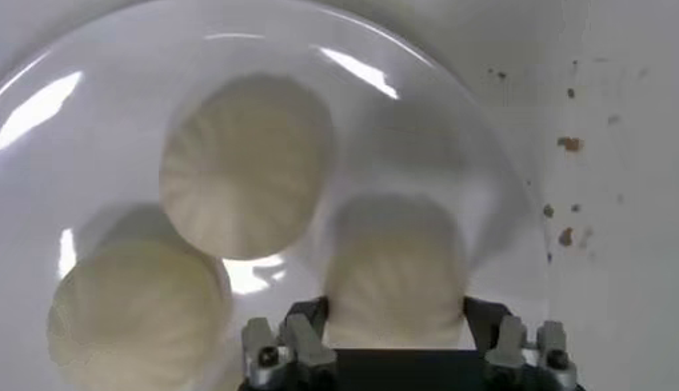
Measured from the camera, the spot at pixel column 340, row 71 is 8.8 in away.
The estimated distance from the spot at pixel column 118, row 34 to the spot at pixel column 220, row 194 is 3.6 in.
Measured from the camera, the farther of the spot at pixel column 118, row 34 and the spot at pixel column 566, row 230 is the spot at pixel column 566, row 230.
The real-world distance between the spot at pixel column 196, row 120 and the spot at pixel column 103, row 270 is approximately 3.2 in.
A string stretched from the spot at pixel column 566, row 230 to the spot at pixel column 340, row 71 would measure 6.5 in.
